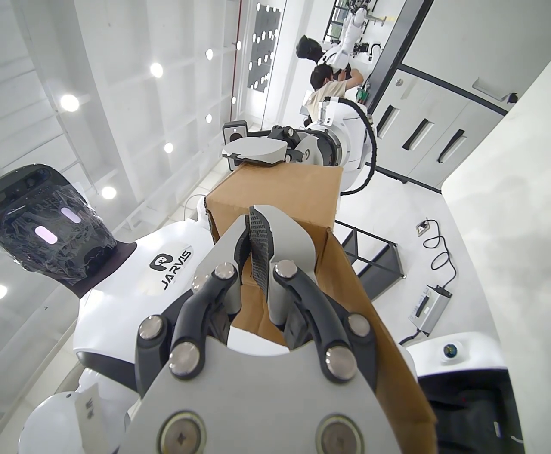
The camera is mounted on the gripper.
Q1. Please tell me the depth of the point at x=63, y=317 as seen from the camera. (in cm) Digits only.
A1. 381.5

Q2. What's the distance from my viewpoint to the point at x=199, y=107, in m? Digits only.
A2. 5.567

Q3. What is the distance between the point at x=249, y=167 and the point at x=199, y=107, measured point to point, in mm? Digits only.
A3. 6442

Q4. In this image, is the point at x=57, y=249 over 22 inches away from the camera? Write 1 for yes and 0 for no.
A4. 0

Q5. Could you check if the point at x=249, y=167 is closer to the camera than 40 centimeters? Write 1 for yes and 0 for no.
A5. 1

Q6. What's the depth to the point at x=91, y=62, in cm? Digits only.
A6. 320.3

